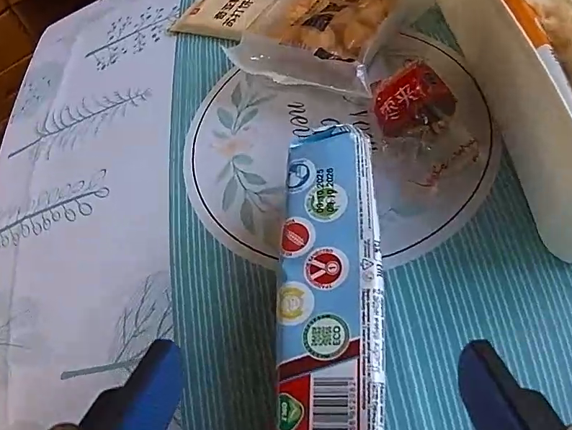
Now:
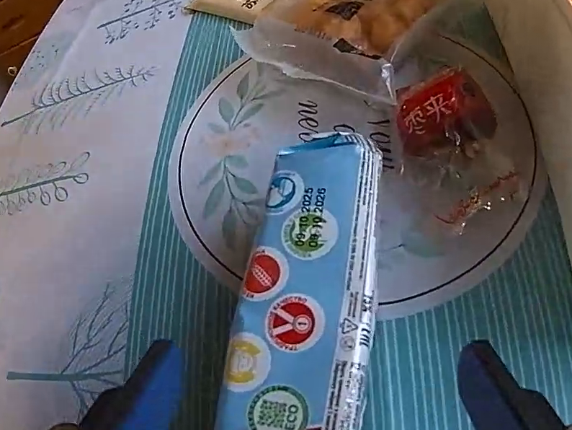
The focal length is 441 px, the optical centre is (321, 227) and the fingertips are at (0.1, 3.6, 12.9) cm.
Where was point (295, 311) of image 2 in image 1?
[325, 259]
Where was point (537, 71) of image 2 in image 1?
[483, 56]
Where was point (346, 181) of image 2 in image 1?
[347, 160]
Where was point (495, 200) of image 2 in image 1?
[461, 164]
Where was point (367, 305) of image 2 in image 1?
[377, 248]
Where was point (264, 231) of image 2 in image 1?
[290, 206]
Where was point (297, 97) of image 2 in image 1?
[286, 99]
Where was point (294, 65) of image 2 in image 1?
[281, 73]
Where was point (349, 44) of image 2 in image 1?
[327, 51]
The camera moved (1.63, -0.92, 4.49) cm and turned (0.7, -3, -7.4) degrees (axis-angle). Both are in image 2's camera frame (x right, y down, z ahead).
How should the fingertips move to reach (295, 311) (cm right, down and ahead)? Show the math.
Same point in image 1: (325, 259)
Lens distortion: small
Corrected for the turn = (325, 259) rotated by (-0.7, 3, 7.4) degrees = (344, 266)
Shift in x = 344 − 295 = 49 px
Pixels from centre = 344 − 321 = 23 px
Depth = (focal length × move right − pixels from centre × move ahead) ÷ shift = (441 × 1.63 − 23 × 4.49) ÷ 49 = (718.83 − 103.27) ÷ 49 = 615.56 ÷ 49 = 12.6 cm
Right of the camera = (x − centre x) × depth ÷ focal length = (295 − 321) × 12.6 ÷ 441 = -0.7 cm
Down from the camera = (y − centre y) × depth ÷ focal length = (311 − 227) × 12.6 ÷ 441 = 2.4 cm
From the fingertips = (right, down, depth) − fingertips = (-0.7, 2.4, 12.6) − (0.1, 3.6, 12.9) = (-0.8, -1.2, -0.3) cm
Between the fingers? maybe
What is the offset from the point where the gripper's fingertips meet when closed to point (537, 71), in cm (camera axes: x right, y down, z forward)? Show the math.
Same point in image 1: (483, 56)
Lens distortion: too large to triangulate
Estimated depth ≈ 18.4 cm
Right of the camera ≈ 10.4 cm
Down from the camera ≈ -7.5 cm
From the fingertips = (right, down, depth) − fingertips = (10.4, -7.5, 18.4) − (0.1, 3.6, 12.9) = (10.3, -11.1, 5.5) cm
Between the fingers? no
